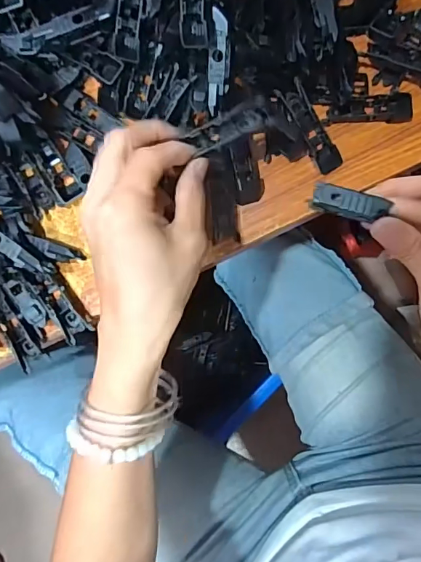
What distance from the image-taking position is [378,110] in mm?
311

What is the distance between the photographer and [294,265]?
1.523ft

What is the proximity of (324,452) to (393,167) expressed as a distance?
0.284 metres

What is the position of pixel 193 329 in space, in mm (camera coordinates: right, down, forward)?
(-22, 82, 766)

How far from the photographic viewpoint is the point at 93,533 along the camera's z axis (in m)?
0.282

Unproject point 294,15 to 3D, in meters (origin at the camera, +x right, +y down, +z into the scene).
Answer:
(0.058, -0.180, 0.281)

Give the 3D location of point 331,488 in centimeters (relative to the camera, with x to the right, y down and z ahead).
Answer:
(11.3, 18.8, 38.9)

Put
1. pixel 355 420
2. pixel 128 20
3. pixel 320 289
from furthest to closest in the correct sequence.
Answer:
pixel 320 289, pixel 355 420, pixel 128 20

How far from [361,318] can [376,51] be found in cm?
25.3

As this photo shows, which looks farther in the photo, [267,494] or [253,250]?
[253,250]

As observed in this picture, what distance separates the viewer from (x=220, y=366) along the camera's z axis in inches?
31.09

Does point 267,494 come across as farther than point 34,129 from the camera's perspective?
Yes

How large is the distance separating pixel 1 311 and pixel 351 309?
1.032 ft

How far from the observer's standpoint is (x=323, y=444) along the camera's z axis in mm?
433

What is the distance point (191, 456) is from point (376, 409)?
20.2 centimetres

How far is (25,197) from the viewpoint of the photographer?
0.334 meters

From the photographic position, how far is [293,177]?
32.4cm

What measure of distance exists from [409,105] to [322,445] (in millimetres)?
326

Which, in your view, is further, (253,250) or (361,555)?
(253,250)

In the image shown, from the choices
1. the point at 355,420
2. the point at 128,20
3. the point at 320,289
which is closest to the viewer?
the point at 128,20

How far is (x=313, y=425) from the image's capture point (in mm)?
445

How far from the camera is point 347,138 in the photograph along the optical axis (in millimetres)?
315

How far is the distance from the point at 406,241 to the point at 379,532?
8.92 inches
